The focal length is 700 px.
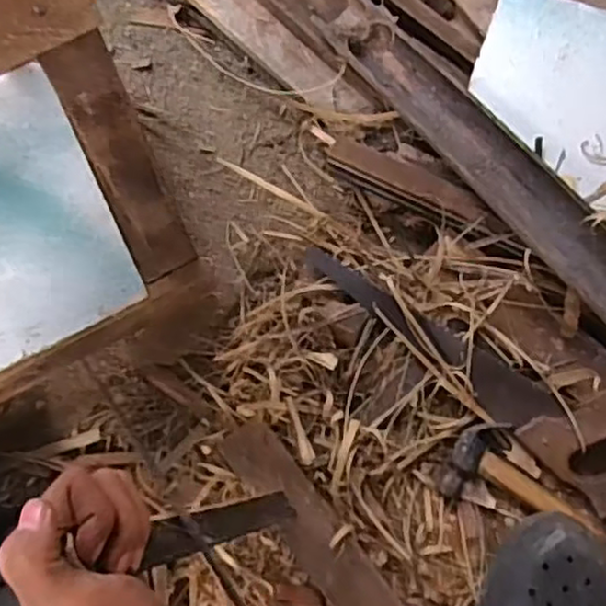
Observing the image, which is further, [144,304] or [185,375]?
[185,375]

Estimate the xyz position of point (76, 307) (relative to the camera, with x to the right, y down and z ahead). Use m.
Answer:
(-0.233, 0.004, 0.723)

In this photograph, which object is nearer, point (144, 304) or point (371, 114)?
point (144, 304)

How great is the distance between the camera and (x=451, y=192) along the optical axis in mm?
755

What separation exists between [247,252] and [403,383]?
24.0cm

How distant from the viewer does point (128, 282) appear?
0.725 m

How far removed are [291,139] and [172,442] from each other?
15.65 inches

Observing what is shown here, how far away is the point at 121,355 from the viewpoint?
827mm

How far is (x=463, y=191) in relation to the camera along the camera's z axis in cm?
75.3

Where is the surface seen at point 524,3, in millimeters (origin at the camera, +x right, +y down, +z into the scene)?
(263, -355, 803)

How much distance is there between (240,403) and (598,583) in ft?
1.269

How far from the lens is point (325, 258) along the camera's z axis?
77.8 centimetres

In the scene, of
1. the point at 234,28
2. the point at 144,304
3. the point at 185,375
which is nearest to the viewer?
the point at 144,304

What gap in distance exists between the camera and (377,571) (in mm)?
719

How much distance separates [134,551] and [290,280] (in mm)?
488

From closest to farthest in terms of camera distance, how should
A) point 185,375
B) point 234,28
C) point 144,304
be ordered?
1. point 144,304
2. point 185,375
3. point 234,28

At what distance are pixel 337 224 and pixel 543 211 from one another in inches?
8.71

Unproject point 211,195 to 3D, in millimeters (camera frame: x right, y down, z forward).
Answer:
(-115, -135, 867)

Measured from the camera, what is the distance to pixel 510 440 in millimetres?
742

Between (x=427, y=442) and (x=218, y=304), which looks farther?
(x=218, y=304)

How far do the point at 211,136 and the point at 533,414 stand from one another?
0.514 m

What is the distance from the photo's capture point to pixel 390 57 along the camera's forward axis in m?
0.826

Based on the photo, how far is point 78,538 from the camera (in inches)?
13.79
